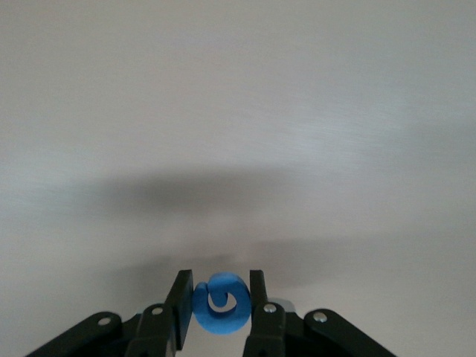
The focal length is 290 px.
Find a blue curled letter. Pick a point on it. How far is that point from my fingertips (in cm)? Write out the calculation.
Where the fingertips would meet: pixel (220, 284), depth ≈ 16.4 cm
Blue curled letter: pixel (217, 323), depth ≈ 14.9 cm
Ahead = object depth - fingertip depth = 14.9 - 16.4 = -1.5 cm
Right of the fingertips ≈ -0.1 cm
Down from the fingertips ≈ 1.5 cm
Straight-line distance = sqrt(ahead^2 + right^2 + down^2) = sqrt((-1.5)^2 + (-0.1)^2 + 1.5^2) = 2.1 cm
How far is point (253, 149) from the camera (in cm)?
19.7
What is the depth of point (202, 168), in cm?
19.8
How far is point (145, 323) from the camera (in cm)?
10.7
